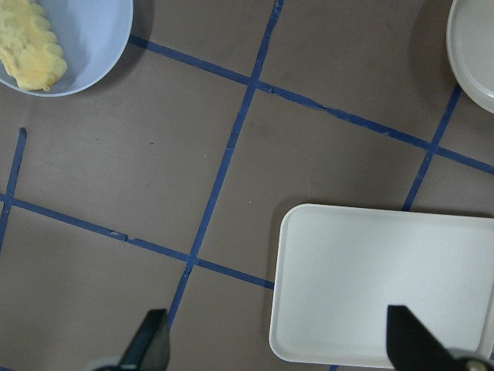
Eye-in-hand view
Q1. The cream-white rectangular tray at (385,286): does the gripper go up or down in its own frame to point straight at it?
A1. down

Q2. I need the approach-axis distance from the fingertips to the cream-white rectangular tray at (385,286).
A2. approx. 303 millimetres

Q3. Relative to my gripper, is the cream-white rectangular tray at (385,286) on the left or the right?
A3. right

